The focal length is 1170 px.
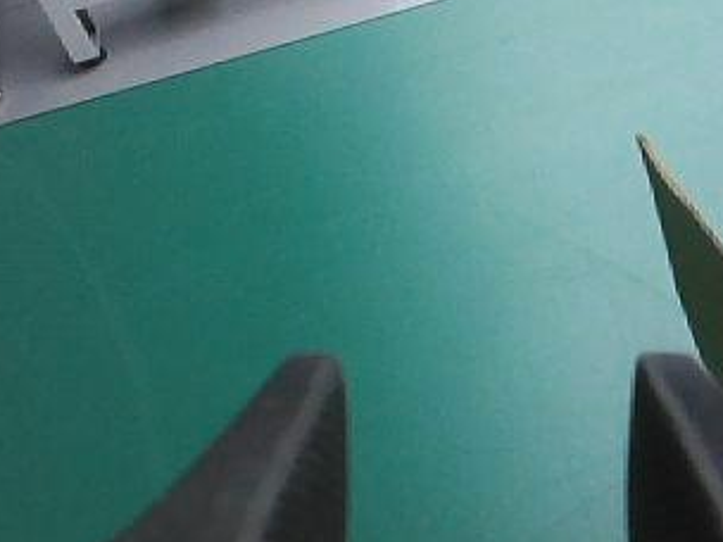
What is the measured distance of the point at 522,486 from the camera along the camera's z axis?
0.45 metres

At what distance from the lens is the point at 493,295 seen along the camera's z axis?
1.681 ft

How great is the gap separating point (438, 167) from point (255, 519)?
496 millimetres

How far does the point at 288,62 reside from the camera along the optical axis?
676 mm

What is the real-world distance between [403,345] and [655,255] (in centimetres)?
11.5

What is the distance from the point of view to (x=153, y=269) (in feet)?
1.92

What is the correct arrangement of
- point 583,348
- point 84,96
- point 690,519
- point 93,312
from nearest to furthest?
point 690,519
point 583,348
point 93,312
point 84,96

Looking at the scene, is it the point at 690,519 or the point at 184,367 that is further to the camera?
the point at 184,367

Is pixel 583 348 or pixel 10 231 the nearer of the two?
pixel 583 348

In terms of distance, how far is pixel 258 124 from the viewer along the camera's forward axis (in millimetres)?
643

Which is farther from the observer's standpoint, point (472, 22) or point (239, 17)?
point (239, 17)

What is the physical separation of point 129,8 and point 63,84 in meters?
0.23

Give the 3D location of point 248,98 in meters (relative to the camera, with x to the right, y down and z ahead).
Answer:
(-0.063, -0.097, 0.663)

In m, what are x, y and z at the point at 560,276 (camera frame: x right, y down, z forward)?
(0.086, 0.003, 0.509)

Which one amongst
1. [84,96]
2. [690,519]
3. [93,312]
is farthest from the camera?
[84,96]

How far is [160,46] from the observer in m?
2.23

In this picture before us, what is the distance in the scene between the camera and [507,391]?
477 mm

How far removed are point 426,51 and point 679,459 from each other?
0.57m

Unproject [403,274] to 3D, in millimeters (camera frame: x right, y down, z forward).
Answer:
(19, 2, 537)

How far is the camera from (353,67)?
25.77 inches

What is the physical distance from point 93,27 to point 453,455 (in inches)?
79.83

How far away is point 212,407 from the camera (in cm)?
51.6

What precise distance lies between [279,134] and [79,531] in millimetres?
232
